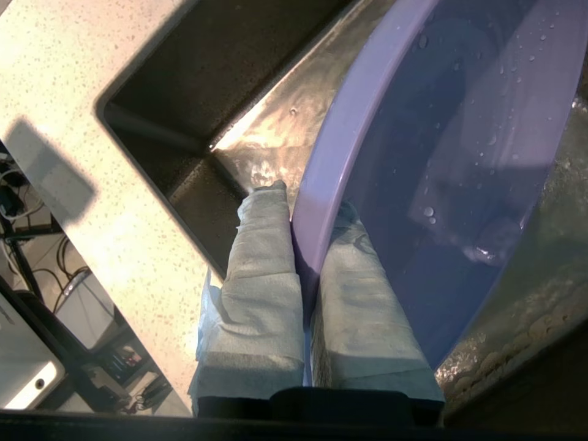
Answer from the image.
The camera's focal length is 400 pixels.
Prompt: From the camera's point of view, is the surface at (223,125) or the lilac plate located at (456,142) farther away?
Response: surface at (223,125)

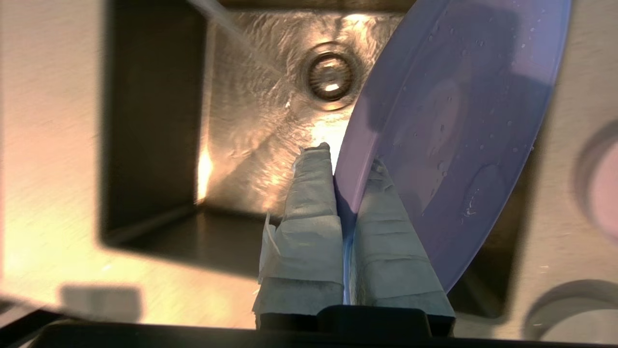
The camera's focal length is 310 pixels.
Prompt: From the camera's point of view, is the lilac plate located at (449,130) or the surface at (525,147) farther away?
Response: surface at (525,147)

